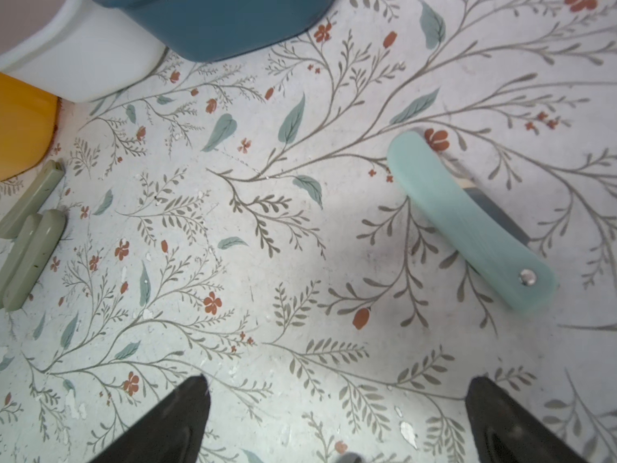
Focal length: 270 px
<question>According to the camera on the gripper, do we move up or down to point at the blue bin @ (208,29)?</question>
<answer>Up</answer>
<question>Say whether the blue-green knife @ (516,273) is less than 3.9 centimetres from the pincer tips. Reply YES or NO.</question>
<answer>NO</answer>
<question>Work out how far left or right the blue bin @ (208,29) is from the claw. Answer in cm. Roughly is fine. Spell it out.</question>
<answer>Eight centimetres to the left</answer>
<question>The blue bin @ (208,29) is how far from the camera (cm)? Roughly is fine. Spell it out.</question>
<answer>Seventeen centimetres</answer>
